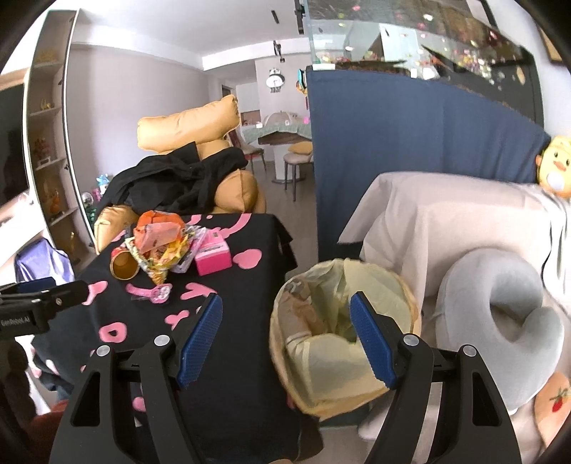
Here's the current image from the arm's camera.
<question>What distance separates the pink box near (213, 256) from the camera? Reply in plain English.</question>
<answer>The pink box near (213, 256) sits 421mm from the camera.</answer>
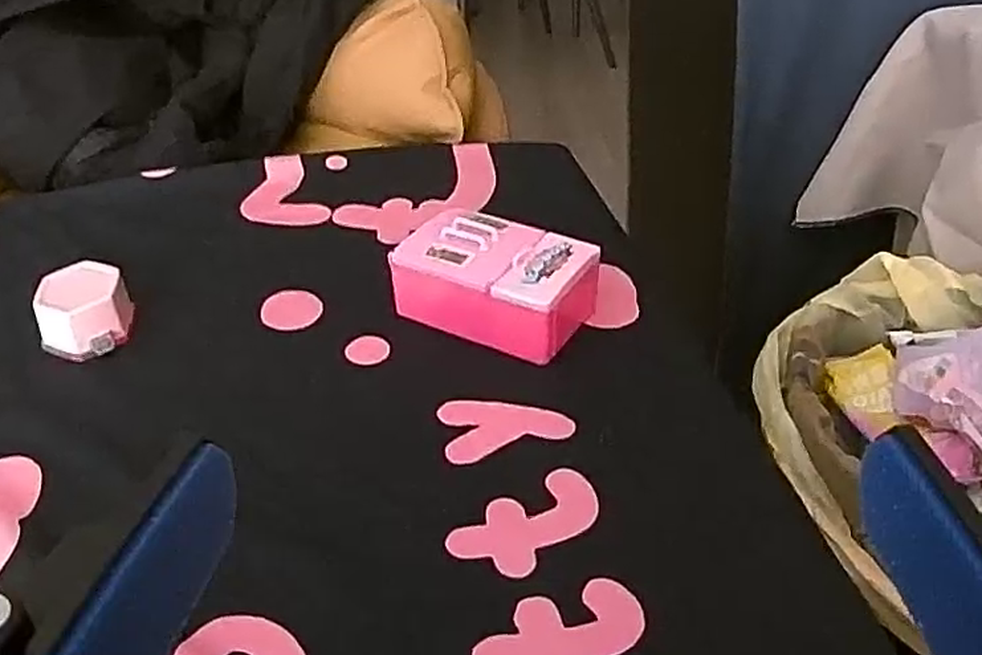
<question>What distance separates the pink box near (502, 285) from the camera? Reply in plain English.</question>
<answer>The pink box near (502, 285) sits 458mm from the camera.</answer>
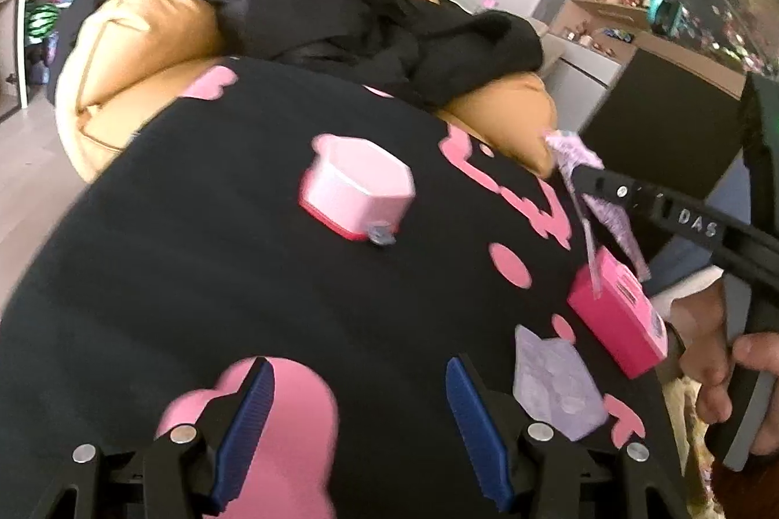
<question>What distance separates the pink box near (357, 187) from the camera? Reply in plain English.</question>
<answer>The pink box near (357, 187) sits 193mm from the camera.</answer>
